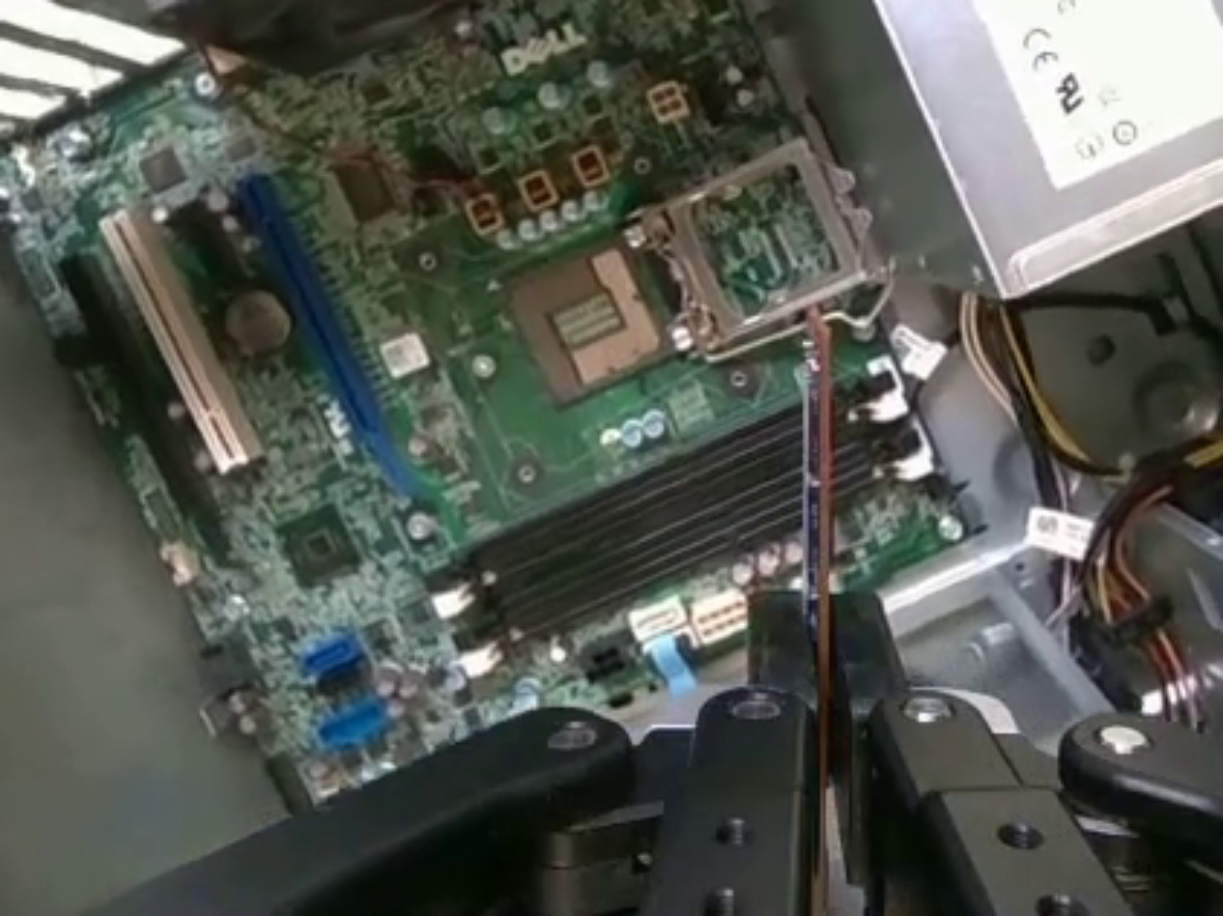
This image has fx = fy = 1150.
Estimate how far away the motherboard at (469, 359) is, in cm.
36.7
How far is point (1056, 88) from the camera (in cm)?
22.3
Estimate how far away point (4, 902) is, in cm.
25.8
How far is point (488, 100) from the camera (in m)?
0.360
